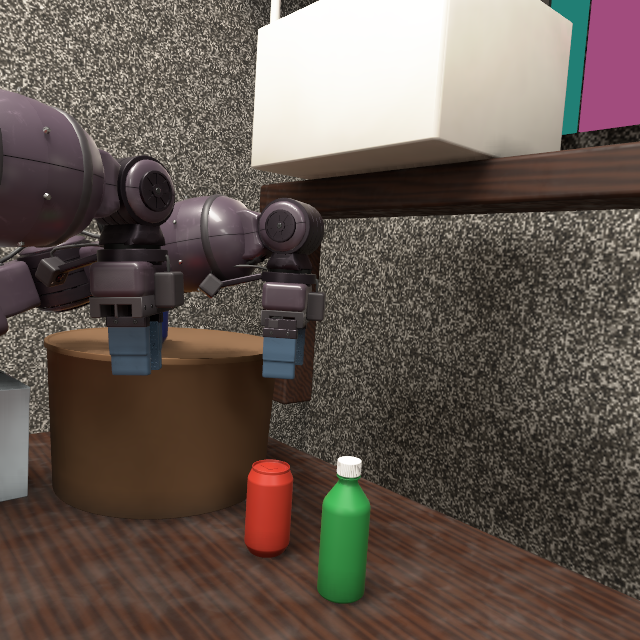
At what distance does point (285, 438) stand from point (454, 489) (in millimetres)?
821

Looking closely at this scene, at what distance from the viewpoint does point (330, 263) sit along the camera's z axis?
2.434 m

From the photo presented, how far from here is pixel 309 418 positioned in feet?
8.361

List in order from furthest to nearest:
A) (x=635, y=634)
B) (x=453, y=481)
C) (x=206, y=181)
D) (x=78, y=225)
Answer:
(x=206, y=181) > (x=453, y=481) > (x=635, y=634) > (x=78, y=225)

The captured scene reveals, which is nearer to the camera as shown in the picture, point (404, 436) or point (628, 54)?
point (628, 54)

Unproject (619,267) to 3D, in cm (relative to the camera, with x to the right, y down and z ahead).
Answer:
(80.7, -14.1, 155.7)

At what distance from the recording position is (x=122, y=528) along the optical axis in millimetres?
805

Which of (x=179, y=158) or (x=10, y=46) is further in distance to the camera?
(x=179, y=158)

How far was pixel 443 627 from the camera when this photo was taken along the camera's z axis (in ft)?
2.051

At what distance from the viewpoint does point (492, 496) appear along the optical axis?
6.097ft

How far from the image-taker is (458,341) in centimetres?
195.1

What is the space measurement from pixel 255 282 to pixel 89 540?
1623 millimetres

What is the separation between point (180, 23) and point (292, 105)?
1.106 m

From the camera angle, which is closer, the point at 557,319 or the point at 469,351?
the point at 557,319

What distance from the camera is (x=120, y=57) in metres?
1.884

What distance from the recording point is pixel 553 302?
5.571 ft

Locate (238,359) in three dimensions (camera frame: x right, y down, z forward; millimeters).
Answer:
(-121, 58, 855)

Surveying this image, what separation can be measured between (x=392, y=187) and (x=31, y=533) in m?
0.875

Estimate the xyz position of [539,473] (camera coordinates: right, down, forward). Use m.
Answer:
(0.659, 0.461, 1.736)

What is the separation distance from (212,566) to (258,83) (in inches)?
38.84

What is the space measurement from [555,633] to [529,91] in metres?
0.884

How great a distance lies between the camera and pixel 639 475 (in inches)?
60.02

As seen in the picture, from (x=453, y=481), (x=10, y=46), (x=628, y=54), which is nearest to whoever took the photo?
(x=628, y=54)
